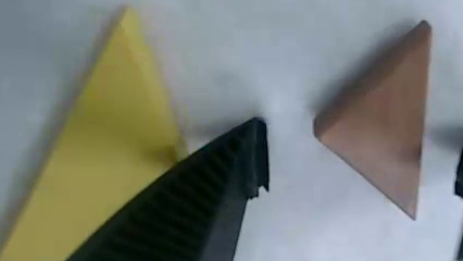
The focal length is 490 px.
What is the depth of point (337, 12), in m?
0.102
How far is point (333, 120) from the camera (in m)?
0.109
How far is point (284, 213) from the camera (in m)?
0.121
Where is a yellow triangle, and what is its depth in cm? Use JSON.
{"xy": [119, 140], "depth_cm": 11.1}
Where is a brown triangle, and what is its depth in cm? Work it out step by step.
Position in the image: (372, 124)
Edges: (323, 111), (424, 120)
Apparent size = √((424 − 323)² + (120 − 111)²) = 101 px
Actual size ≈ 2.3 cm
Depth = focal length × actual size ÷ apparent size = 490 × 2.3 ÷ 101 = 11.2 cm
